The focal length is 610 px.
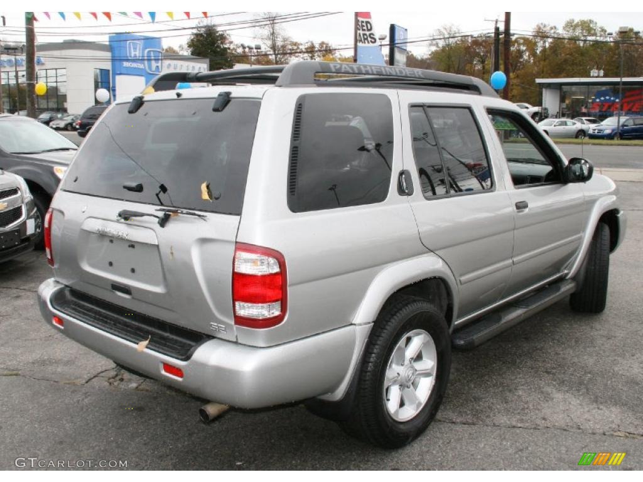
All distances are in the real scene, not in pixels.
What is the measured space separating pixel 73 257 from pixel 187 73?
1.41m

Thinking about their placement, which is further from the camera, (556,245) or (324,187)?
(556,245)

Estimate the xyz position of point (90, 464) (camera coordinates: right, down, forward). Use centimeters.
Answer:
(-115, 111, 303)

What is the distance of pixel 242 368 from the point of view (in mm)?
2430

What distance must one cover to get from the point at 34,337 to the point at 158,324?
2427mm

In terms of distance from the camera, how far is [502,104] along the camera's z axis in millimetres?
4070

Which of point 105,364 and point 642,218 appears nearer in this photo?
point 105,364

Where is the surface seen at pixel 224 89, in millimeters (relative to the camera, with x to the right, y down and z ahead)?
(-462, -722, 2891)

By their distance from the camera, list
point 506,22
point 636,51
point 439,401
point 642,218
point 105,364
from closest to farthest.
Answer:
1. point 439,401
2. point 105,364
3. point 642,218
4. point 506,22
5. point 636,51

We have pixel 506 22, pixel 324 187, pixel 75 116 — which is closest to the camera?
pixel 324 187

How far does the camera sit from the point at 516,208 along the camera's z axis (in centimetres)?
384

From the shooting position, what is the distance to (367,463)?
3010 millimetres

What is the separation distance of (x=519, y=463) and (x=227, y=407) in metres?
1.46

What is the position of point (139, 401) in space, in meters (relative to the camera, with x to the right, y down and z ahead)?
(-1.11, 0.98, 3.71)

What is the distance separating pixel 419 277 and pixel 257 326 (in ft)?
3.20

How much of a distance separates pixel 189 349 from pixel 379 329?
0.89 meters

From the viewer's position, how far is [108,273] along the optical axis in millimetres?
2992

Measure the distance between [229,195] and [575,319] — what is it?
3.70m

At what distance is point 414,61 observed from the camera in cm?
6606

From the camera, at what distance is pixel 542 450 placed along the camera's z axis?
3.11 metres

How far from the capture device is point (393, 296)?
121 inches

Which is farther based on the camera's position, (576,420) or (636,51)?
(636,51)

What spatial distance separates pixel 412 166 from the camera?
10.4ft
